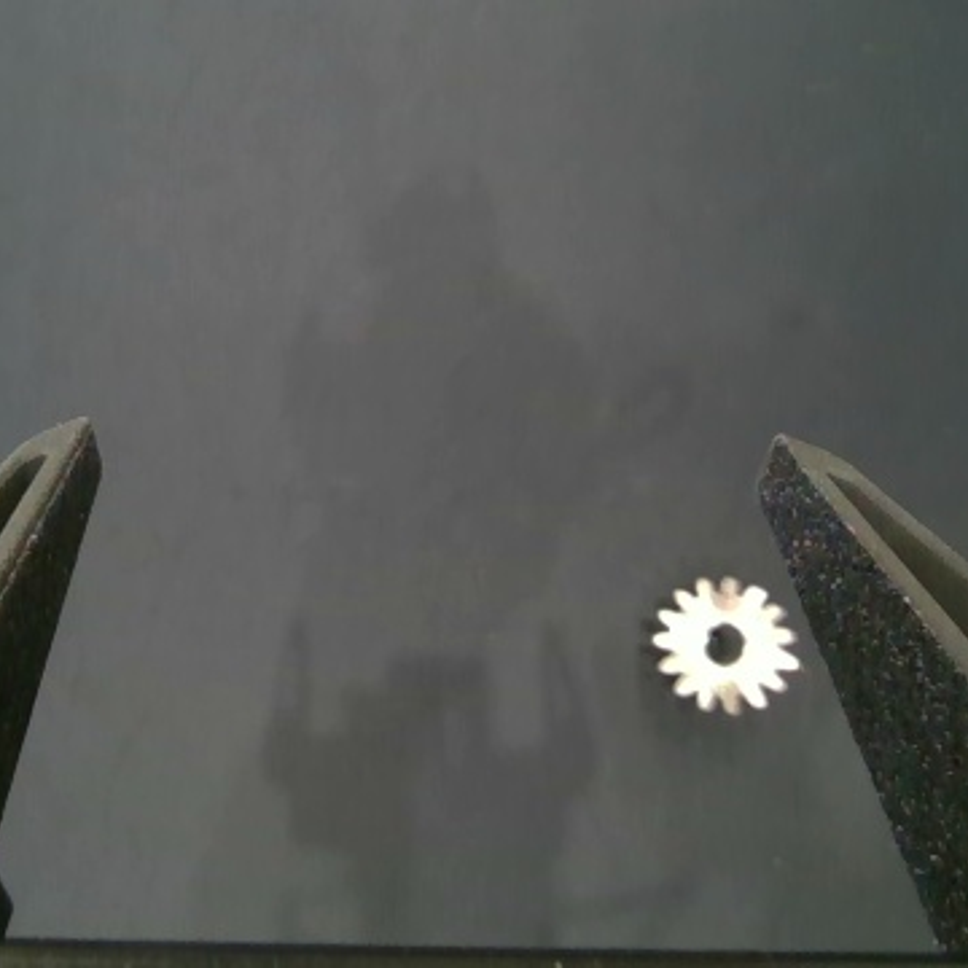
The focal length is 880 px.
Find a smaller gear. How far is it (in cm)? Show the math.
Location: (724, 635)
Endpoints: (677, 693), (768, 602)
Size in pixels = √((768 - 677)² + (693 - 602)²) = 129 px
Physical size ≈ 5.4 cm
Depth = focal length · physical size / size in pixels = 880 · 5.4 / 129 = 36.8 cm
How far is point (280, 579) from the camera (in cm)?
38.3
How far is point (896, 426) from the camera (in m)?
0.37
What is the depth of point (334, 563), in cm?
38.3
